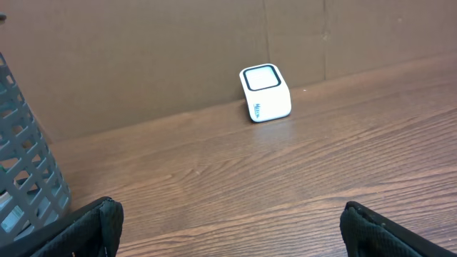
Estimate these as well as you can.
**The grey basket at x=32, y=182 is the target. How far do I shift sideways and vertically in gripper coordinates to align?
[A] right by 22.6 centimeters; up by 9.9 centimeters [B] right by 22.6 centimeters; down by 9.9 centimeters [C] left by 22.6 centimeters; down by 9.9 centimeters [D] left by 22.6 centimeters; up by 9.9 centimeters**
C

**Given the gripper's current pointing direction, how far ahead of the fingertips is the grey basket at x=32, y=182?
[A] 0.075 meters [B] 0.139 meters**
B

